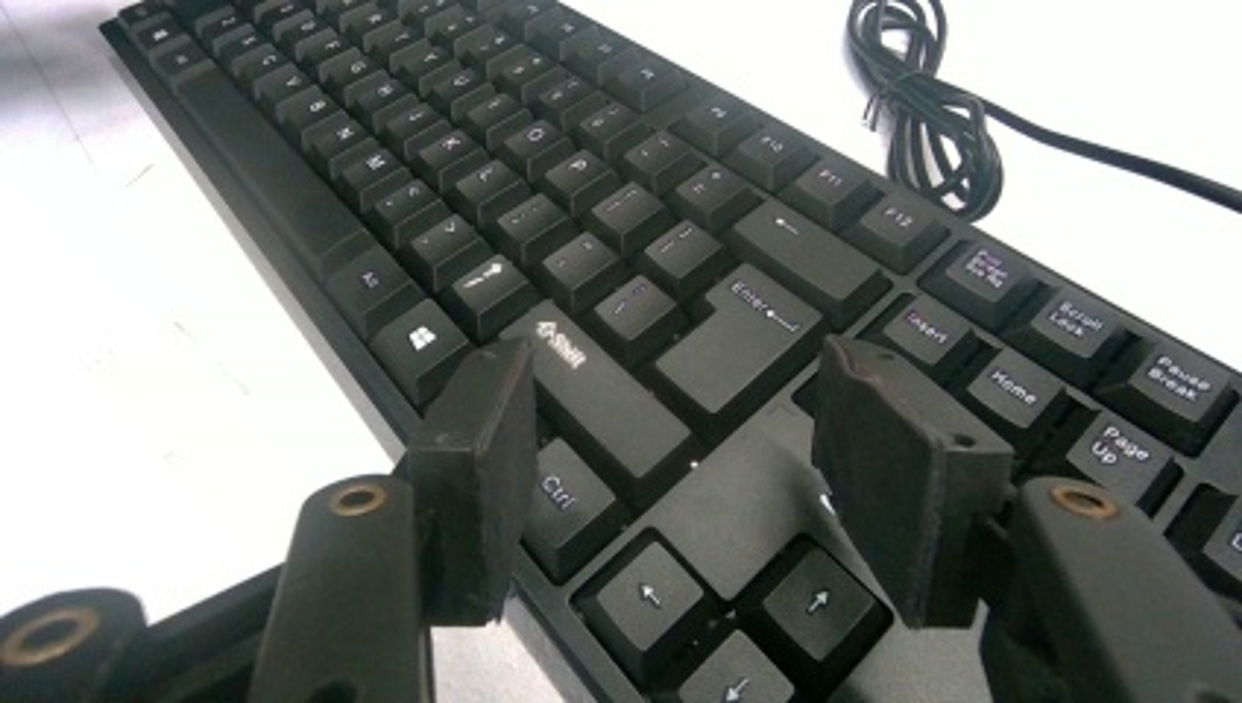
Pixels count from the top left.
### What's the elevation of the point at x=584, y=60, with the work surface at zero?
around 23 millimetres

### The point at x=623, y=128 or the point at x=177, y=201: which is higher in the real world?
the point at x=623, y=128

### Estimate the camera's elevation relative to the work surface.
around 128 millimetres

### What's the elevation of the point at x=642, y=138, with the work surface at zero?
around 20 millimetres

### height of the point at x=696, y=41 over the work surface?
around 0 millimetres

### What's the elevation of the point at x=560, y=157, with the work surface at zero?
around 20 millimetres

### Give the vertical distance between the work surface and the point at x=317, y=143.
around 20 millimetres

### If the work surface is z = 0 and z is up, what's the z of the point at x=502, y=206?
around 20 millimetres

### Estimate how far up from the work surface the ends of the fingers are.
around 32 millimetres

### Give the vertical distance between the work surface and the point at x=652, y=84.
around 23 millimetres

